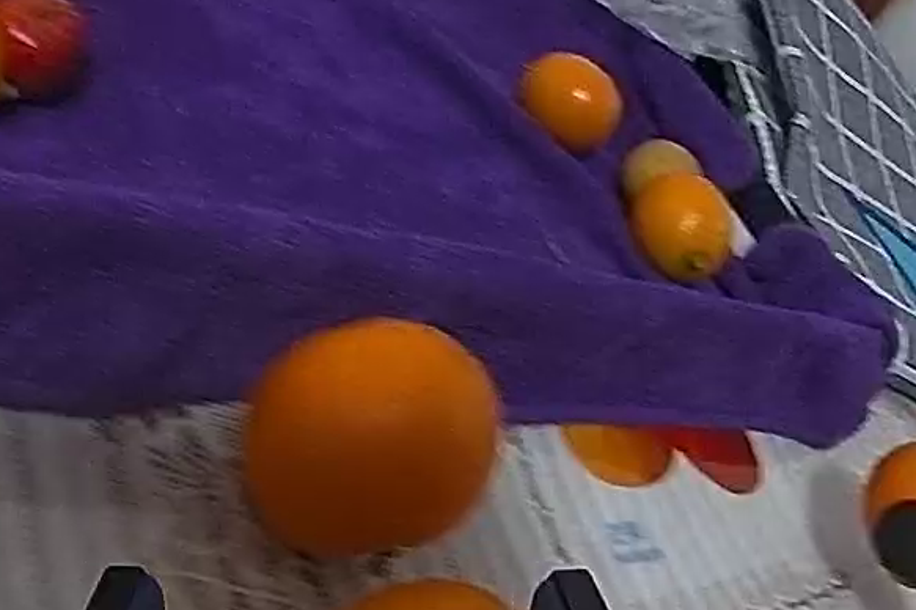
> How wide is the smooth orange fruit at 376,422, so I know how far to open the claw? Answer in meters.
0.041
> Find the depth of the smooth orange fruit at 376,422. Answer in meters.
0.143
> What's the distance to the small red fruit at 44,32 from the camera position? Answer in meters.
0.184
